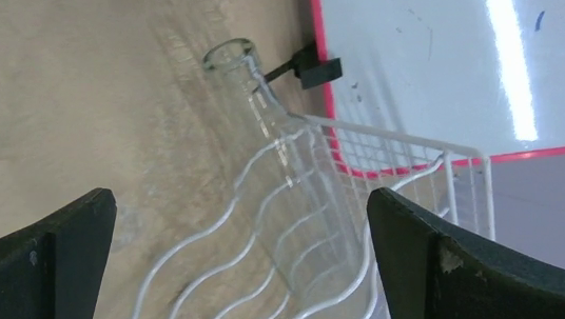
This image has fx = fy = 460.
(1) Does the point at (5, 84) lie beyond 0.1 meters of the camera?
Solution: yes
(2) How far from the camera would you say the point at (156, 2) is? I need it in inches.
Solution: 9.5 inches
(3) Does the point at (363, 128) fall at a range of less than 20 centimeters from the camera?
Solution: no
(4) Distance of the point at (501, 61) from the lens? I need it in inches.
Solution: 12.4 inches
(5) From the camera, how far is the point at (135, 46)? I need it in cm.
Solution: 23.8 centimeters
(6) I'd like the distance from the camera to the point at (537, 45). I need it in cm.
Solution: 31.0 centimeters
